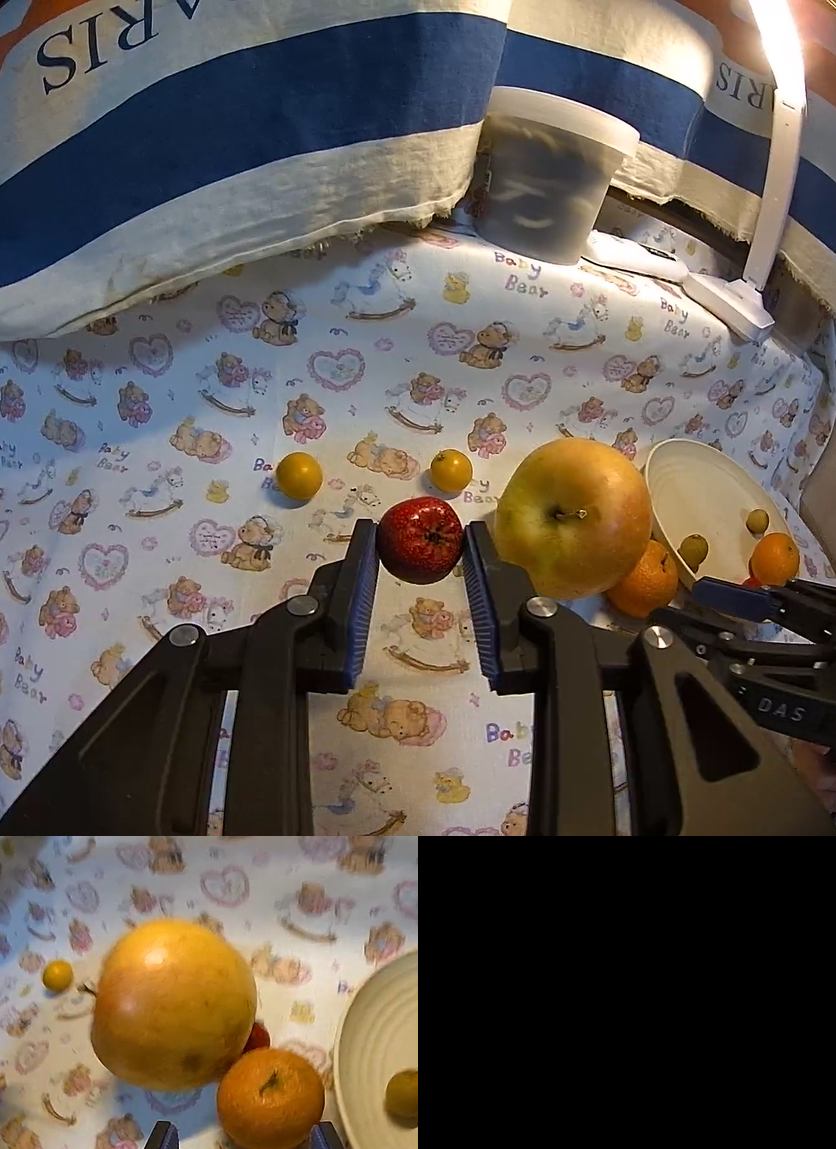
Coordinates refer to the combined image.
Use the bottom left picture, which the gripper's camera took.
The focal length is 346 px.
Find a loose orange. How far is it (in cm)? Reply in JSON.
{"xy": [270, 1099], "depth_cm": 14.2}
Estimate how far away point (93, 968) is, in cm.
28.4
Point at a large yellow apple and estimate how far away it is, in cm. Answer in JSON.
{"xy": [174, 1004], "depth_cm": 13.2}
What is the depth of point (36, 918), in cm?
28.9
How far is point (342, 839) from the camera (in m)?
0.172
